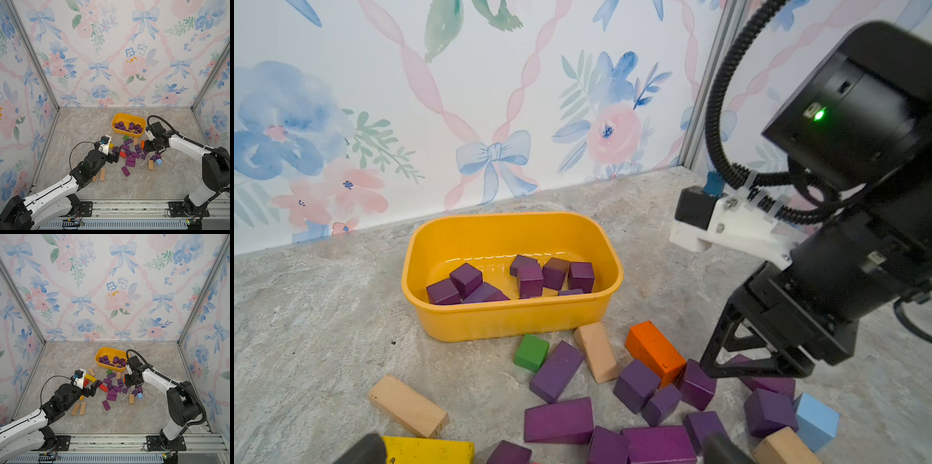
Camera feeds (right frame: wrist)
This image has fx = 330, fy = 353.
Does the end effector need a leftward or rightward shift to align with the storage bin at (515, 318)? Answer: Left
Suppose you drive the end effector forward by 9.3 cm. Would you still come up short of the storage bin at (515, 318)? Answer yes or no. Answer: Yes
